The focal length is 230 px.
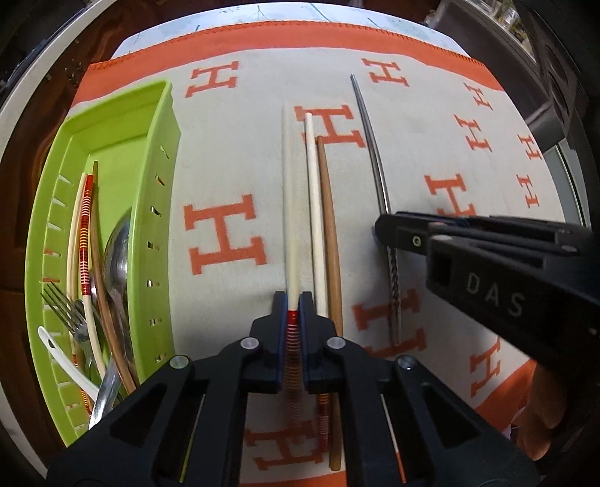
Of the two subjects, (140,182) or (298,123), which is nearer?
(140,182)

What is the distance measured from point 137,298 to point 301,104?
0.563ft

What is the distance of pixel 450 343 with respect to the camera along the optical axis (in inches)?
4.97

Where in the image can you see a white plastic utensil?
[56,348]

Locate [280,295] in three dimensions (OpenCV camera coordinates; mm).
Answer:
(-8, 32, 120)

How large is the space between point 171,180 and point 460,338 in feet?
0.781

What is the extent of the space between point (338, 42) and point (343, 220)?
8.67 inches

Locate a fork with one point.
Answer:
(64,307)

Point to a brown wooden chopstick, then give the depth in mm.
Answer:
[330, 225], 139 mm

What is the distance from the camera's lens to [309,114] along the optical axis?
16.0 cm

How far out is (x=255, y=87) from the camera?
164mm

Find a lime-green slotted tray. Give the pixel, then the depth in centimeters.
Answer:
(158, 124), 10.3 centimeters

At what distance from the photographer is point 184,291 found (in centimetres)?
12.5

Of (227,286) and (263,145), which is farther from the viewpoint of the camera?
(263,145)

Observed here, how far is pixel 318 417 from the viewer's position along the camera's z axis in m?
0.111

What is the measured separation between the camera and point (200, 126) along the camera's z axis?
152mm

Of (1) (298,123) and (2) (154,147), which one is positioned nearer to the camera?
(2) (154,147)

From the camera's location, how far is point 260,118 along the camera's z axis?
0.156m

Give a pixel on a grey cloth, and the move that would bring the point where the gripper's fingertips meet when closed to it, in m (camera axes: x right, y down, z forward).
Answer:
(233, 157), offset (-0.042, -0.088, 0.016)

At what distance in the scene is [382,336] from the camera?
126mm

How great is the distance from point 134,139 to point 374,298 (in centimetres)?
21.5

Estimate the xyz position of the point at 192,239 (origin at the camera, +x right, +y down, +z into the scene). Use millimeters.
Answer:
(-63, 2, 132)

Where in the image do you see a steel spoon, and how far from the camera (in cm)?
(118, 255), 11.2 cm
